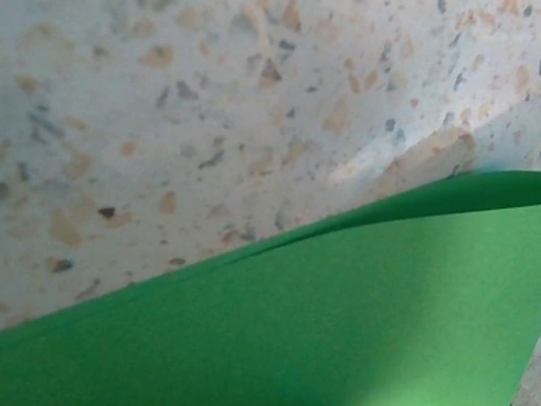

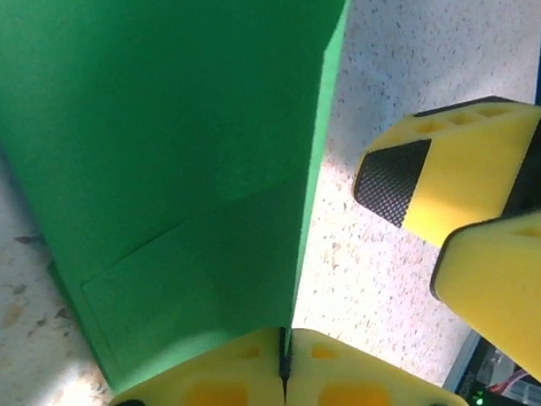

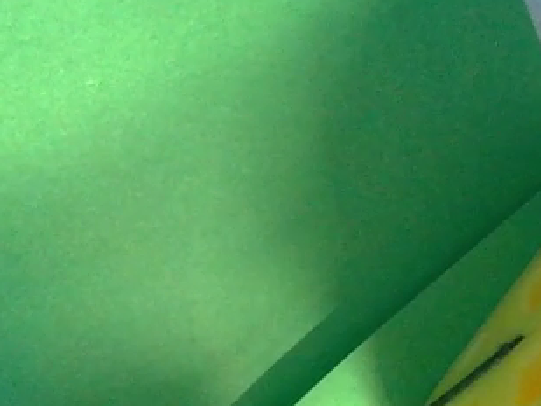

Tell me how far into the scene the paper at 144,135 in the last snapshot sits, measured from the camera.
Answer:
Approx. 9.1 cm.
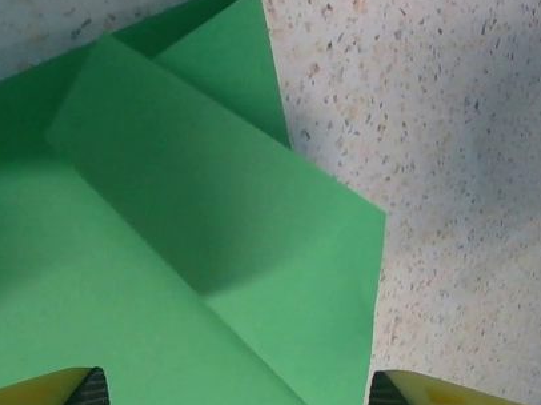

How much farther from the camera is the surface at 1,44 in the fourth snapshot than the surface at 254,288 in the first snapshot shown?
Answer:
2.8 cm.
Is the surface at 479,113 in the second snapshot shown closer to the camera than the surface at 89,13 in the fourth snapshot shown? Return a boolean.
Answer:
False
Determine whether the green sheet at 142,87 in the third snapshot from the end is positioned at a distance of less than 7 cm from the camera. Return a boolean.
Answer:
False
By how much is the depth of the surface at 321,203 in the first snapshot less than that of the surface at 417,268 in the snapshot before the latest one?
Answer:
3.5 cm.
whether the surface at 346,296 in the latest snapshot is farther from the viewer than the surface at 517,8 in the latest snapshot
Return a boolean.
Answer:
False
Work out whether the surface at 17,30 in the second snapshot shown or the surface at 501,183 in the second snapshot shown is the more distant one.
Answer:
The surface at 501,183 in the second snapshot shown.
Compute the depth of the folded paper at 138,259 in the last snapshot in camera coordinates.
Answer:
Approx. 12.3 cm.
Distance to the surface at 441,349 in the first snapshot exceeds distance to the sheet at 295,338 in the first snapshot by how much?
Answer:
Approx. 2.3 cm.
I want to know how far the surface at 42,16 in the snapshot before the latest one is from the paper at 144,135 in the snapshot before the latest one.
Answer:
Approx. 2.0 cm.
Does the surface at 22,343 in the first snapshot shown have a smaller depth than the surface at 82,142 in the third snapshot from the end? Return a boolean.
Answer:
True
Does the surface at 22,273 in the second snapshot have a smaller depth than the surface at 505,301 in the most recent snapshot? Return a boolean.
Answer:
True
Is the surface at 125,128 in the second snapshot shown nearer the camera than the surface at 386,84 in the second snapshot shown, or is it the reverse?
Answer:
The surface at 125,128 in the second snapshot shown.
